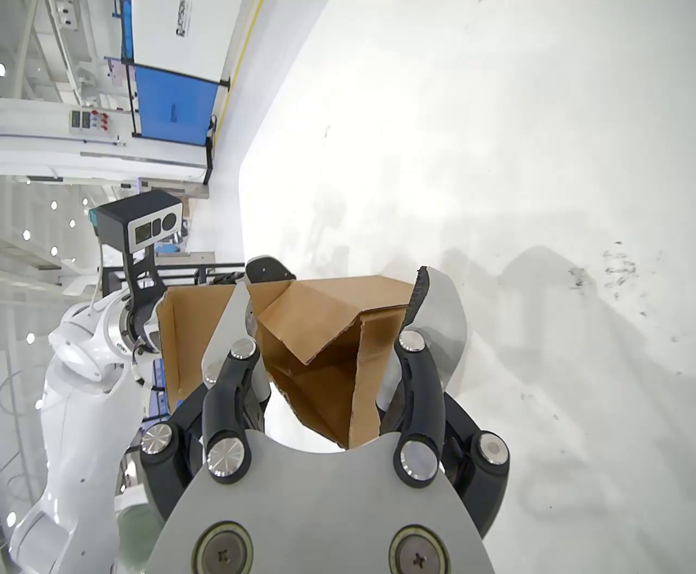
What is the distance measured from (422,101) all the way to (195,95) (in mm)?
3750

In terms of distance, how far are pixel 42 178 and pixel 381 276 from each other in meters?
4.70

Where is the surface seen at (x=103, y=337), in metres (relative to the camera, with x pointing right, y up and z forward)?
(-0.227, -0.054, 0.272)

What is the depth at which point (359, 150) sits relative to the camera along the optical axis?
0.24 m

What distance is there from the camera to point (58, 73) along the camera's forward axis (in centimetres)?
344.8

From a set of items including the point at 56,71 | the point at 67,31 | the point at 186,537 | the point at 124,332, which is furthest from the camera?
the point at 56,71

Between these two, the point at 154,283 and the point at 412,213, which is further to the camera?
the point at 154,283

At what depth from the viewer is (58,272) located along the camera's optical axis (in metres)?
4.79

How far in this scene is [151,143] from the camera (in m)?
3.28

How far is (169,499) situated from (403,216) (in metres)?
0.20

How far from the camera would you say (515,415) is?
0.462 ft

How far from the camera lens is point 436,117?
16.8 centimetres

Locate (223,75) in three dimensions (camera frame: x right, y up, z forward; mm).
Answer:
(-1075, 2297, 2755)

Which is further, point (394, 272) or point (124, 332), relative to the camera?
point (124, 332)

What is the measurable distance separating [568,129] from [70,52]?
5.34 m

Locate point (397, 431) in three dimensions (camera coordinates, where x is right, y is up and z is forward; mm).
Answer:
(19, -39, 68)

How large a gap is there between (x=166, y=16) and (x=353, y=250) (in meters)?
3.17

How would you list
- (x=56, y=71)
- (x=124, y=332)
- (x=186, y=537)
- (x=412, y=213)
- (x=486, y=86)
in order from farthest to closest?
(x=56, y=71) > (x=124, y=332) > (x=412, y=213) > (x=486, y=86) > (x=186, y=537)

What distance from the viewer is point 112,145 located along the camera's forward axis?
3041 millimetres

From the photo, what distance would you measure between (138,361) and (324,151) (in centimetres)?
30.0

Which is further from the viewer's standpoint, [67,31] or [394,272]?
[67,31]

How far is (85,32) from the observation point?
2.77 meters

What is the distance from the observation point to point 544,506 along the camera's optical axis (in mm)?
127
